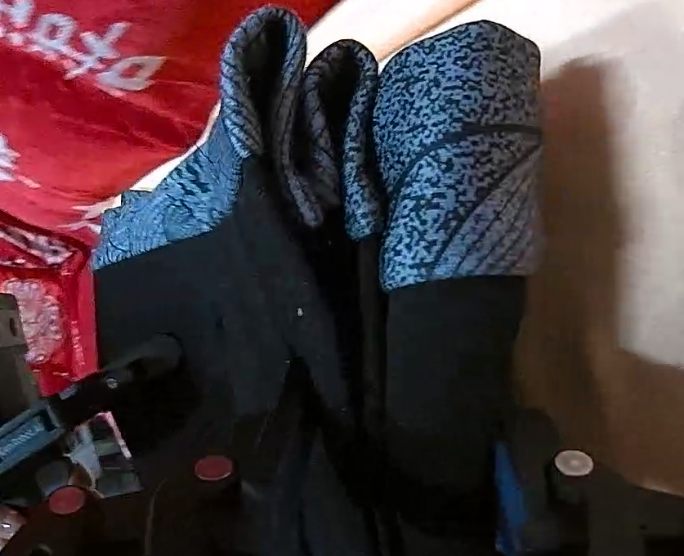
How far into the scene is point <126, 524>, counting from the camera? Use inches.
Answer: roughly 3.0 inches
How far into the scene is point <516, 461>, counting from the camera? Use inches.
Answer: roughly 3.3 inches
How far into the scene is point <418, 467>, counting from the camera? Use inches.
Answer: roughly 4.0 inches
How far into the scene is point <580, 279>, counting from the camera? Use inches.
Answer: roughly 5.6 inches
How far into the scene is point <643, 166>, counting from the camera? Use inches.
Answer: roughly 4.8 inches
